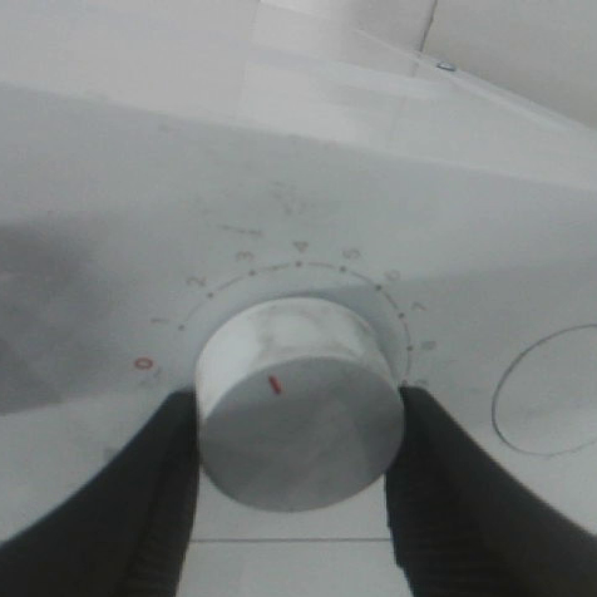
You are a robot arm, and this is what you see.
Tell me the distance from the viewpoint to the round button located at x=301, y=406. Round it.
roughly 0.10 m
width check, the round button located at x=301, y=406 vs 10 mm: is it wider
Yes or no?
yes
